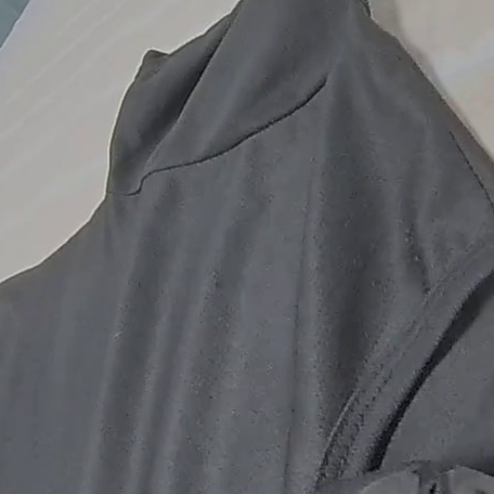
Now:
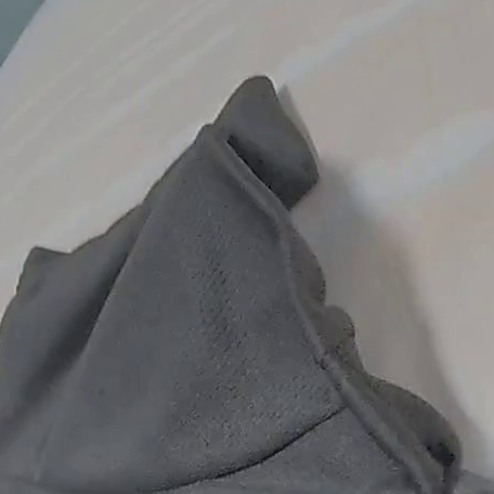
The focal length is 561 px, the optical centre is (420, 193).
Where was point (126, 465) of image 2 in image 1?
[230, 125]
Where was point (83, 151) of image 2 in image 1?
[161, 17]
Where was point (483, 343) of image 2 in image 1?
[426, 27]
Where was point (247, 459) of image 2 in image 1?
[306, 96]
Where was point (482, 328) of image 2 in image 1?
[426, 22]
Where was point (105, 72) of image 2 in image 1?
out of view
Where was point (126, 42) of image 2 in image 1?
out of view
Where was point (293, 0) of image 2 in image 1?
out of view
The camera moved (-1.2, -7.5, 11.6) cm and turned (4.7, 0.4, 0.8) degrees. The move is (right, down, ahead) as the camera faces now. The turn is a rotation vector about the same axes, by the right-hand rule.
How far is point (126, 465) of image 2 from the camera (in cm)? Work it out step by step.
Match in image 1: (230, 125)
Lens distortion: too large to triangulate
Depth: about 12.0 cm
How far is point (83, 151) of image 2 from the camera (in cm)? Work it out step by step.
Match in image 1: (161, 17)
Lens distortion: too large to triangulate
Depth: about 29.2 cm
